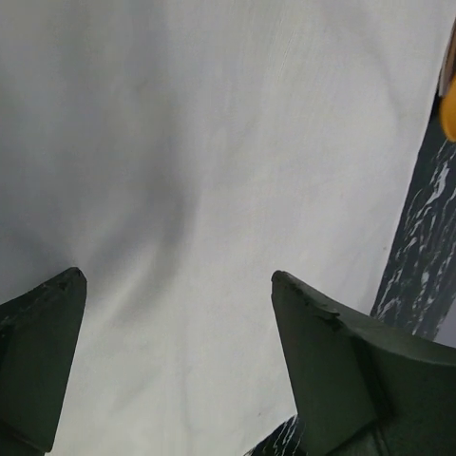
Verify: TCP axis passes within 5cm of the cloth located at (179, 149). -> Yep
Approach-axis distance from fingertips to the cloth, please. -> 4.8cm in the pointing direction.
